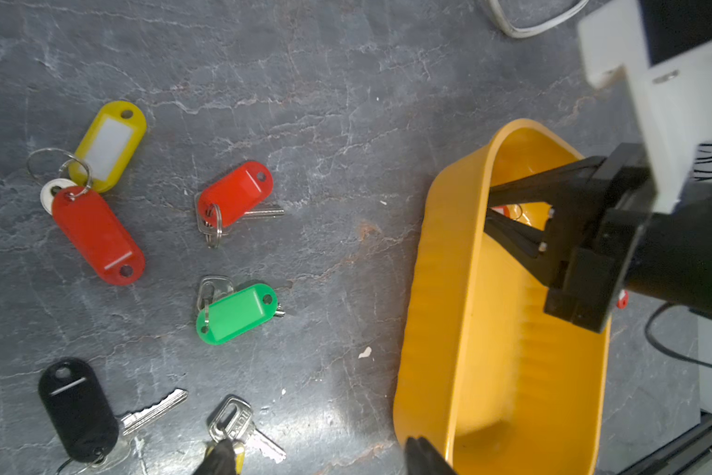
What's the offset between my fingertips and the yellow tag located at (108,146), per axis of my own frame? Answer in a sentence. I can touch the yellow tag located at (108,146) with my fingertips by moving 4.1 inches left, 2.8 inches up and 4.0 inches forward.
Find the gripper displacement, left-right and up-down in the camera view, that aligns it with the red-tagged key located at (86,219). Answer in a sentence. Pointing the fingers straight at the red-tagged key located at (86,219) calls for a shift of 4.4 inches left and 1.7 inches up.
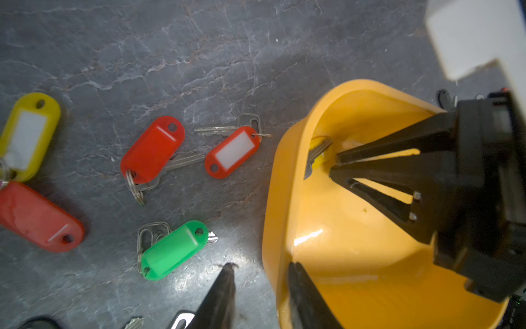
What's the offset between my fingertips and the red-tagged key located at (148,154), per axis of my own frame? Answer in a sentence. I can touch the red-tagged key located at (148,154) with my fingertips by moving 3.0 inches left, 1.5 inches up and 2.0 inches forward.
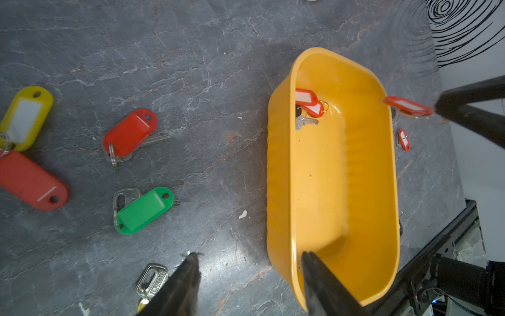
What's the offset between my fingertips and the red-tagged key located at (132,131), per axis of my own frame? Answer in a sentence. I can touch the red-tagged key located at (132,131) with my fingertips by moving 4.2 inches left, 1.5 inches up and 3.5 inches forward.
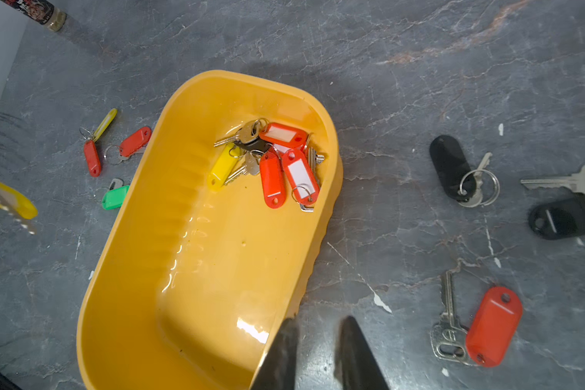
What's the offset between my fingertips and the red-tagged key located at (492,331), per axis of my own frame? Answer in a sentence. I can touch the red-tagged key located at (492,331) with my fingertips by moving 4.4 inches right, 2.9 inches down and 1.9 inches forward.
